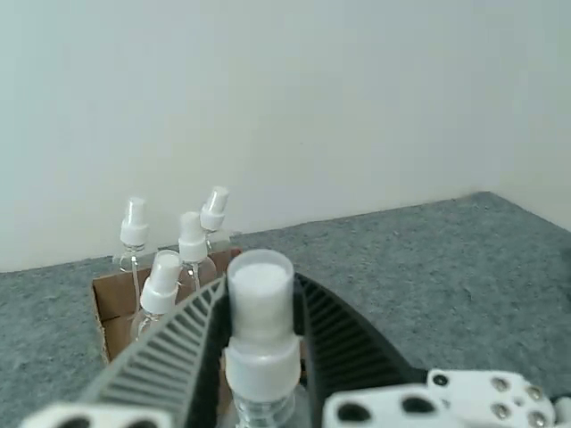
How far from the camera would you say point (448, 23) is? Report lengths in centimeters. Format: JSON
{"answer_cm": 49.2}
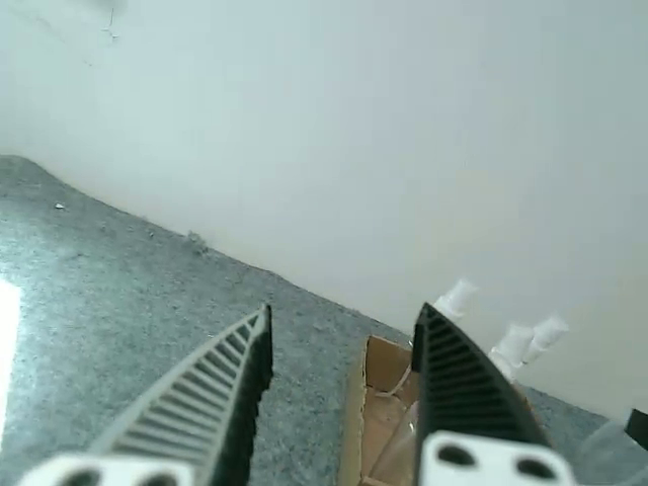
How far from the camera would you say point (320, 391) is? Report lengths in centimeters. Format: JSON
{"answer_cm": 43.5}
